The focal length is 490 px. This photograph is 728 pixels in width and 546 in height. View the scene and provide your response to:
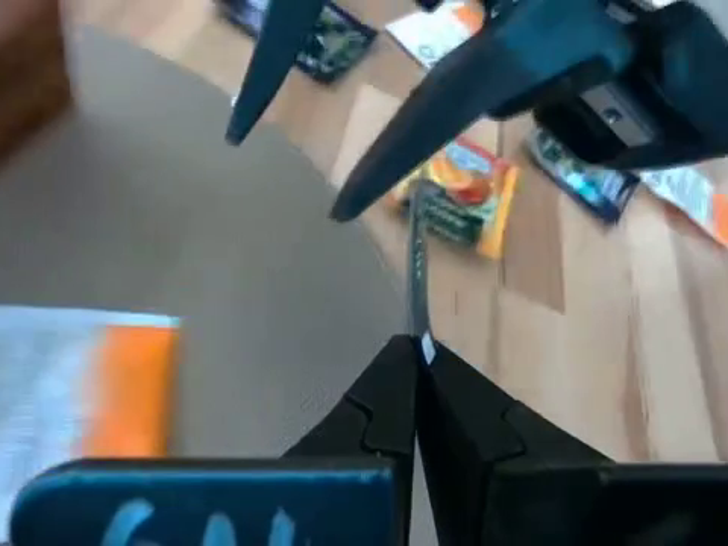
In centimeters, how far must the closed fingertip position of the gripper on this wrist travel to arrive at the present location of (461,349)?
10.0

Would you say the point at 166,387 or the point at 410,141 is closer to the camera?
the point at 410,141

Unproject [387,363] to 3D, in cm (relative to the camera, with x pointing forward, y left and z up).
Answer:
(8.9, -0.4, -1.6)

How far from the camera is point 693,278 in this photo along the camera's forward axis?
295 millimetres

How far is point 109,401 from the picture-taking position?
142 mm

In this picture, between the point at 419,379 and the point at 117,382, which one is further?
the point at 117,382

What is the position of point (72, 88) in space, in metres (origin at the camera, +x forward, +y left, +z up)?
(0.195, 0.115, 0.072)

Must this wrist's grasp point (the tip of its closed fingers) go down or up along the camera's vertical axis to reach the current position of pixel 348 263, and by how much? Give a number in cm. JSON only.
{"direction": "up", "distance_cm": 2.4}

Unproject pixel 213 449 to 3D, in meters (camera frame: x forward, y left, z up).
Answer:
(0.151, 0.046, -0.054)

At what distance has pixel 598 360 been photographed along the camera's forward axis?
230 mm

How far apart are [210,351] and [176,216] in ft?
0.179

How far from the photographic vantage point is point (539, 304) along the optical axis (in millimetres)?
234

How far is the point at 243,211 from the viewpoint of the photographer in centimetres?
19.7

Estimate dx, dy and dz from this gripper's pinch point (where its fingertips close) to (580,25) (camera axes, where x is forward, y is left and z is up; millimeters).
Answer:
(1, -36, 77)

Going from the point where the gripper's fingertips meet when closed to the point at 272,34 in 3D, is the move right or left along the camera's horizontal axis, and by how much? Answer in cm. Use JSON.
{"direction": "left", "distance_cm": 3.1}

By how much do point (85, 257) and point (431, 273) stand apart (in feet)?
0.439

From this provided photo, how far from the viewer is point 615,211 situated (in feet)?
0.961

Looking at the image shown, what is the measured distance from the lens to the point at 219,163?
8.04 inches

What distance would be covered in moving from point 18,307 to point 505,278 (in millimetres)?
192

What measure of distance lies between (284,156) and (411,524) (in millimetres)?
155

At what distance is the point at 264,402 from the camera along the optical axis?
0.163 m

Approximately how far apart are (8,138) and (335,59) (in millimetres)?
159

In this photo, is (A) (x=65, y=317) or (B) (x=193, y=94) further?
(B) (x=193, y=94)

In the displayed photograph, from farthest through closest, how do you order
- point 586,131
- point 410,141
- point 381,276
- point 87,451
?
point 381,276 → point 586,131 → point 87,451 → point 410,141

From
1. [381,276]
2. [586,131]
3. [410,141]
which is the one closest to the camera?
[410,141]

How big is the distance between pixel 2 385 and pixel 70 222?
5.9 centimetres

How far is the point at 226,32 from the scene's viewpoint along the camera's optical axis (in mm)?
245
